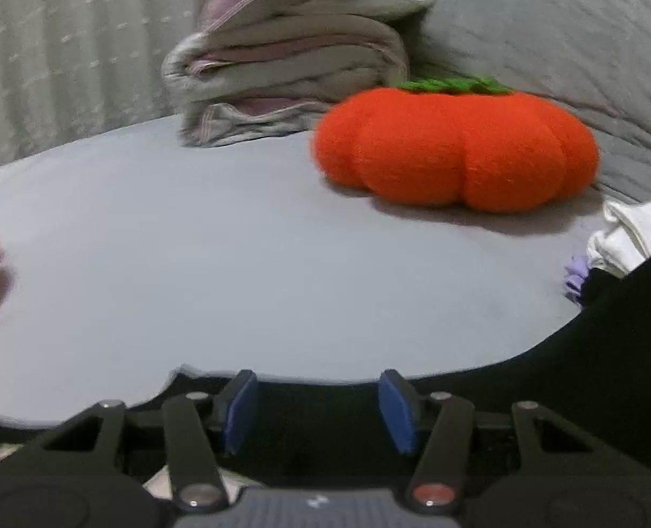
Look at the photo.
Is the camera more than 20 cm away from the spot at <297, 289>? (Y/N)

Y

Checking: how far is the spot at <77, 251> from my camera right now (cm)?

41.1

Which of these two is further from the camera: the spot at <371, 348>, the spot at <270, 521>?

spot at <371, 348>

Depth comparison between the spot at <59, 355> and the spot at <26, 55>: which is farther?

spot at <26, 55>

Tell me the distance from the viewpoint to the spot at <151, 175>. Report lengths in cm.

63.6

Please determine how far apart the spot at <26, 55> and the spot at <59, 355> are. Report lengths in cm.

214.8

Estimate, in the real 3D scene, the distance from the spot at <77, 251> to the spot at <297, 289>. Report lengths in cm.

28.6

